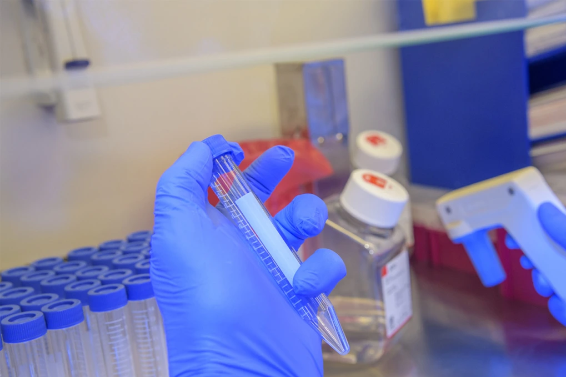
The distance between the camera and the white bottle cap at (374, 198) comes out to 0.551 m.
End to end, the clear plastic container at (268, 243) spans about 0.123 m.
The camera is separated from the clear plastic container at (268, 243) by 0.419 m.
